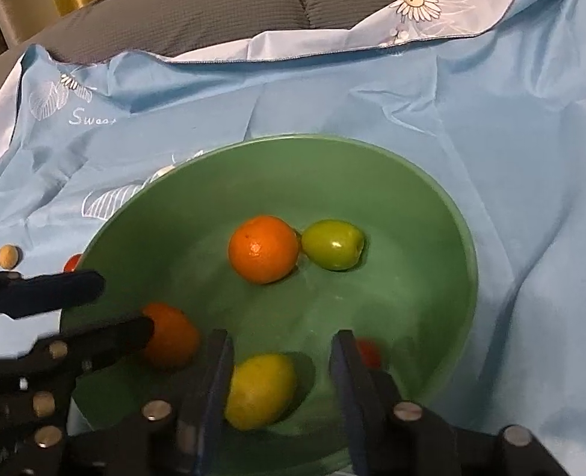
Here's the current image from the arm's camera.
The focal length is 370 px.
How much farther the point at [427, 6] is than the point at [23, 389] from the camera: 12 in.
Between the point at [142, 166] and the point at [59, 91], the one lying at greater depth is the point at [59, 91].
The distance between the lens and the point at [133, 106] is 21 in.
